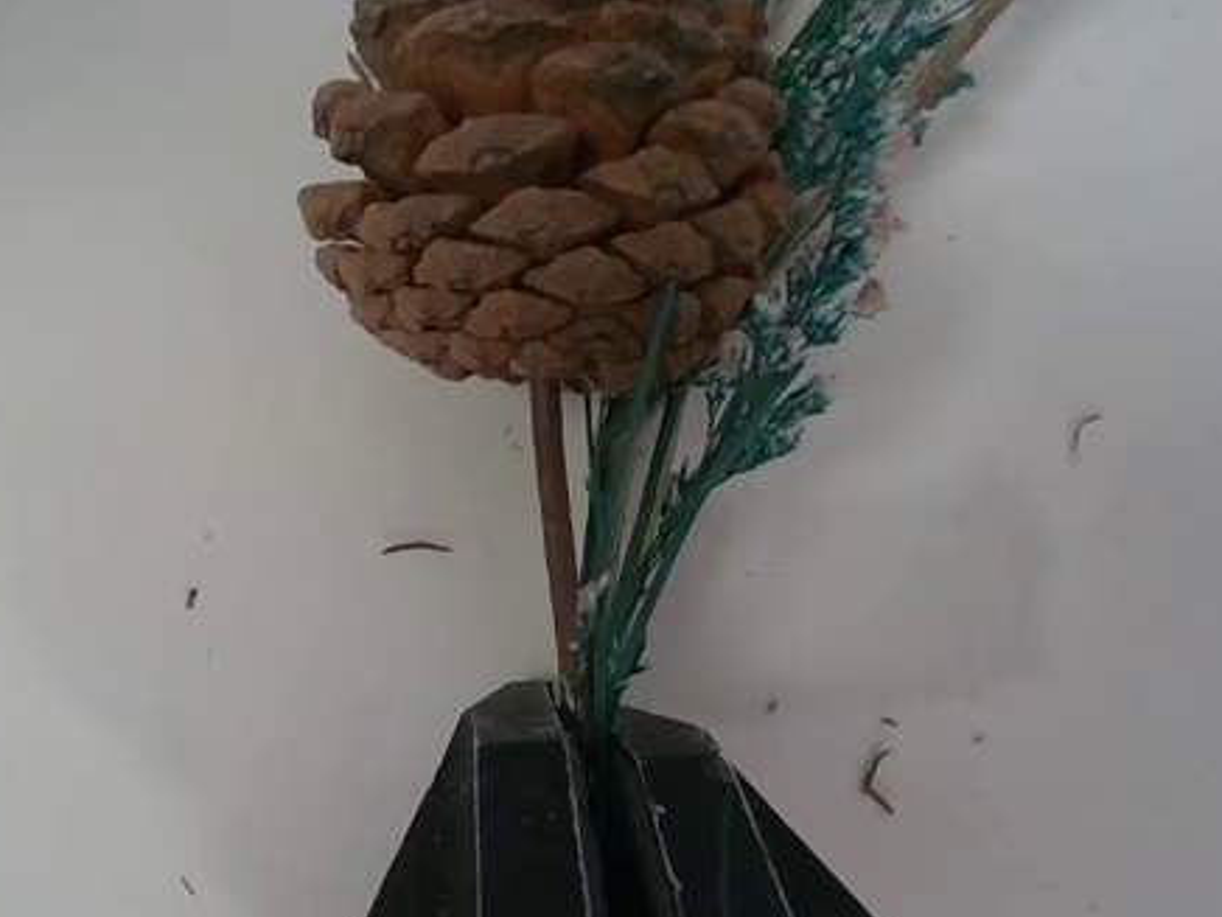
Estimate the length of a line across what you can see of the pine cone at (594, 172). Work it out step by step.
Actual span ≈ 3.4 cm
Endpoints: (365, 172), (780, 172)
Apparent span = 780 − 365 = 415 px
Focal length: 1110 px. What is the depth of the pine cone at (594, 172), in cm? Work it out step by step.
Depth = focal length × actual span / apparent span = 1110 × 3.4 / 415 = 9.1 cm
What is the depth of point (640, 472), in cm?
10.0
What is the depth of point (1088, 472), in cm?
11.0
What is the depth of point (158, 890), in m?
0.11
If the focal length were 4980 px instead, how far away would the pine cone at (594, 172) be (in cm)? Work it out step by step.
Depth = focal length × actual span / apparent span = 4980 × 3.4 / 415 = 40.8 cm
